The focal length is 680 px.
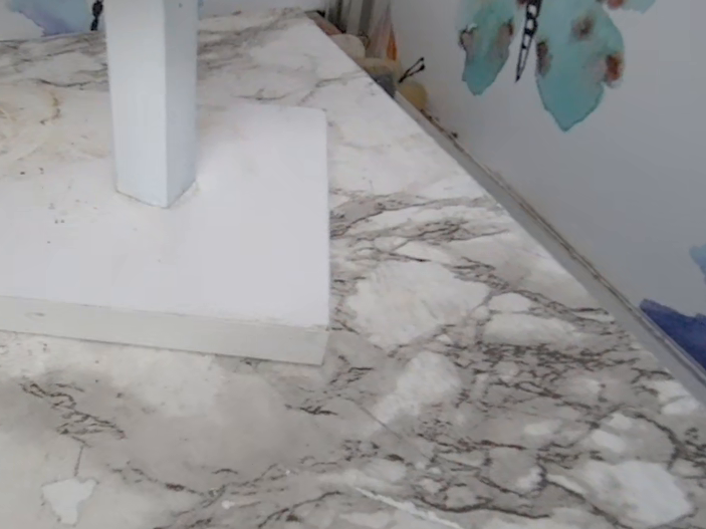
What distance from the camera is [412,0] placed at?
50.3 centimetres

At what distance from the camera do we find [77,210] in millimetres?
257

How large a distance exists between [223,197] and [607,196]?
0.20 m

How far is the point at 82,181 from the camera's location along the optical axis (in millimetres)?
273

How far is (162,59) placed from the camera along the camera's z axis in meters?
0.23

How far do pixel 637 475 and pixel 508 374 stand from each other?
0.05m

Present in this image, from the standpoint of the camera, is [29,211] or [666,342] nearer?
[29,211]

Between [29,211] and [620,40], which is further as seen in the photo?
[620,40]

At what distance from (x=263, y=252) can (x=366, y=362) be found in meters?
0.05

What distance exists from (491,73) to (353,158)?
135 millimetres

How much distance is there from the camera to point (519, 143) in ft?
1.41

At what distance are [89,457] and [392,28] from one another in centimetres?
40.8

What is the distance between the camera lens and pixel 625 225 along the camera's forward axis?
0.37 m

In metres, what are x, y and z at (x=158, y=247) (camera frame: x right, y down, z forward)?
(-0.074, -0.006, 0.250)

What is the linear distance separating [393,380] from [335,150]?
143 millimetres

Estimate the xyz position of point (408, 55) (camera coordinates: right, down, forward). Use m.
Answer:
(0.031, -0.134, 0.513)

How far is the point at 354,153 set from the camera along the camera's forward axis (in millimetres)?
351

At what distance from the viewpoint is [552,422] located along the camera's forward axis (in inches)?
9.59

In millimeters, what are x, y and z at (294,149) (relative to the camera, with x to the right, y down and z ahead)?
(-29, -48, 314)

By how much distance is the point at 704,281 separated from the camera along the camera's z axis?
34.1 cm
